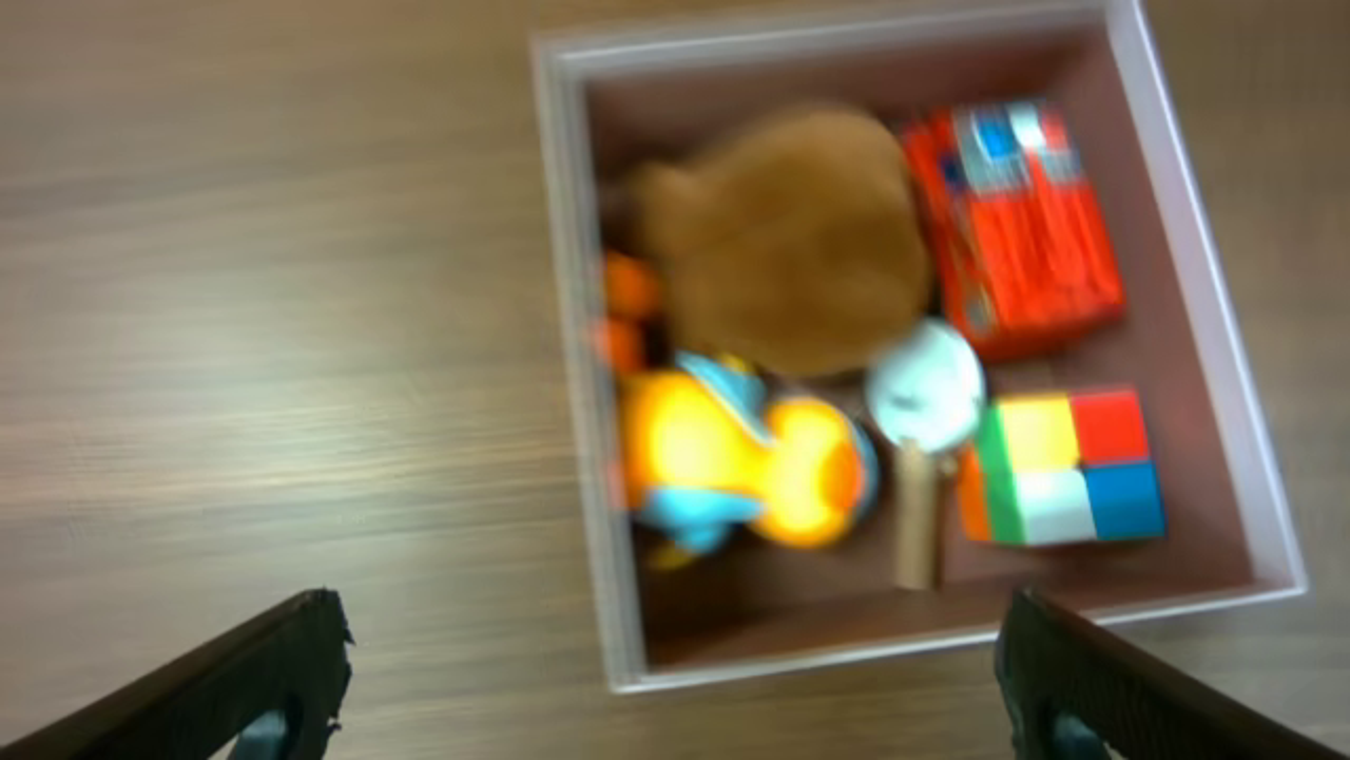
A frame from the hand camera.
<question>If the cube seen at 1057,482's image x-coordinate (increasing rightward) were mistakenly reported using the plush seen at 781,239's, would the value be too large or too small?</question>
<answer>Too small</answer>
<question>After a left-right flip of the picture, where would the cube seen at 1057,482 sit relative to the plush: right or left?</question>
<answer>Left</answer>
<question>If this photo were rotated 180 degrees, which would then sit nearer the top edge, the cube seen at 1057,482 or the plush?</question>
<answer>The cube</answer>
